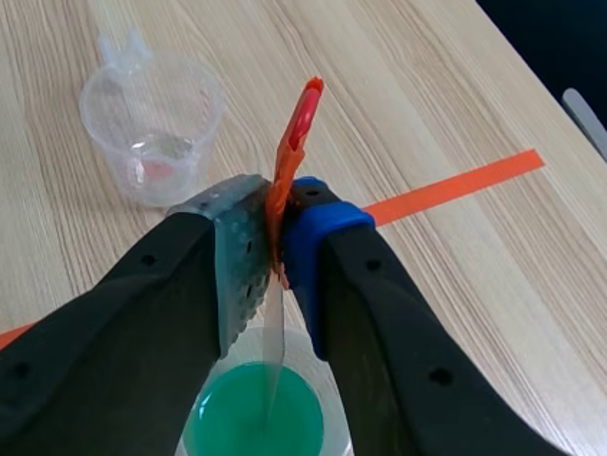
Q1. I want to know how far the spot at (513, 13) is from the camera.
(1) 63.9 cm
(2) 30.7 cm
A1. (1)

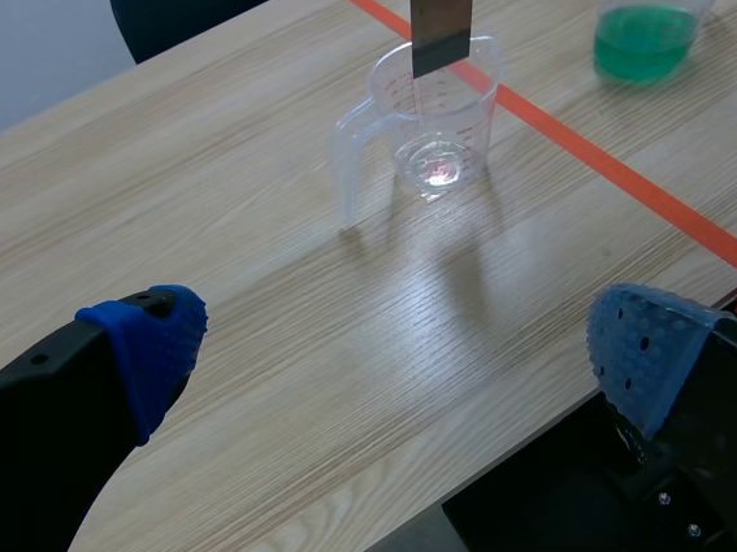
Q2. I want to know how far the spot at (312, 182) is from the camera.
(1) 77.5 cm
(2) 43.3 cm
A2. (2)

